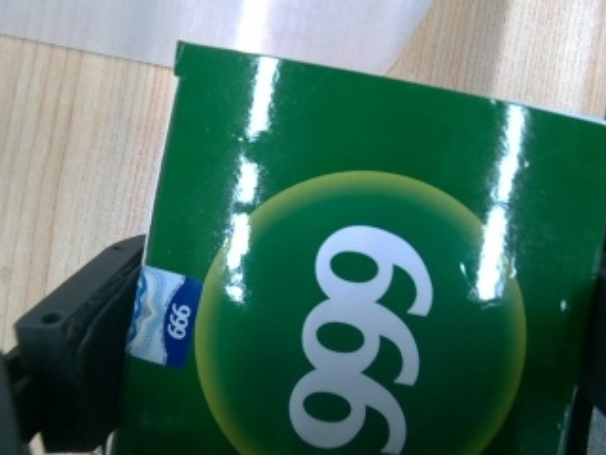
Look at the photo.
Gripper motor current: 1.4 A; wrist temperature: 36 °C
[request] Estimate the true distance between the spot at pixel (417, 124) and the spot at pixel (260, 395).
[reply] Estimated: 0.05 m.
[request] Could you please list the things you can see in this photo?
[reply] I can see a green box with a small blue and white sticker, black gripper parts at the edges, a pale sheet-like item at the top, and a wooden-looking surface.
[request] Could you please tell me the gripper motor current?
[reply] The gripper motor current is 1.4 A.
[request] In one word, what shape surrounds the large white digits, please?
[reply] Circle
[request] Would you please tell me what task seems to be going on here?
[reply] The gripper seems to be picking up or holding a box over a wooden-looking surface.
